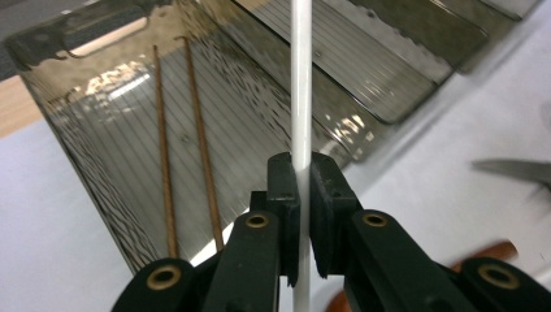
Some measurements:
How distant is the spot at (182, 170) from the spot at (135, 91) (m)? Leave out the unit.
Answer:
0.111
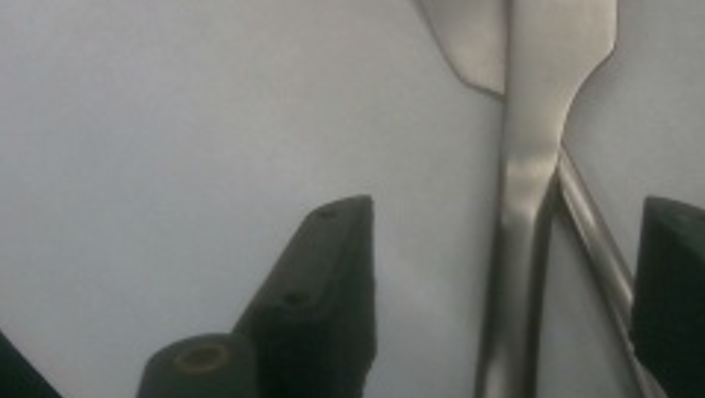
How distant is the spot at (426, 369) from the steel knife @ (556, 10) (m)? Leave out the unit.
Answer:
0.075
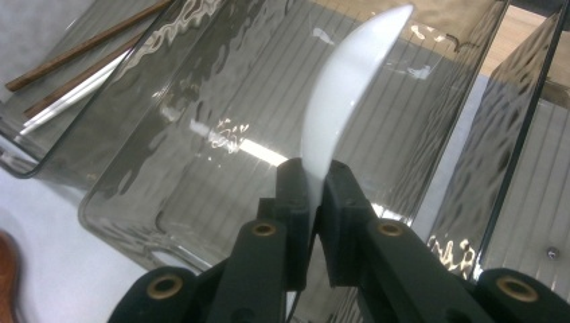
How distant is the white spoon @ (343, 94) from the spot at (555, 111) (m)? Leave out the unit.
Answer:
0.234
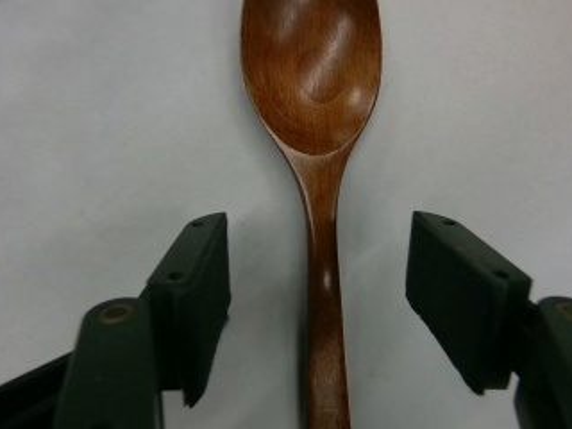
How distant is the spot at (401, 127) from the wooden spoon @ (313, 108) (m)? Leave out the unit.
Answer:
0.041
